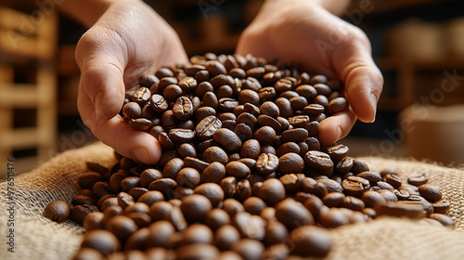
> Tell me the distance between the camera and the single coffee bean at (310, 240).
Approximately 134 mm.
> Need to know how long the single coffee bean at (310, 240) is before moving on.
Approximately 12 mm.
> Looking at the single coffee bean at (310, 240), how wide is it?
Approximately 8 mm.
